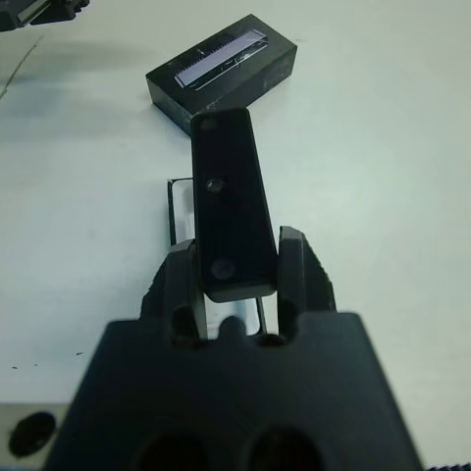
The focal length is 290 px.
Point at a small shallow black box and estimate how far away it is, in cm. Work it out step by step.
Pixel: (231, 69)
Opposite edges: (162, 109), (285, 38)
Span in pixels = sqrt((285 - 162)**2 + (109 - 38)**2) = 142 px
Actual span ~ 11.1 cm
Distance from the camera = focal length * actual span / span in pixels = 290 * 11.1 / 142 = 22.7 cm
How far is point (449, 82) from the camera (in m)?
0.257
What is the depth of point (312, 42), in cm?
26.6
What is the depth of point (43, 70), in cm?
24.3
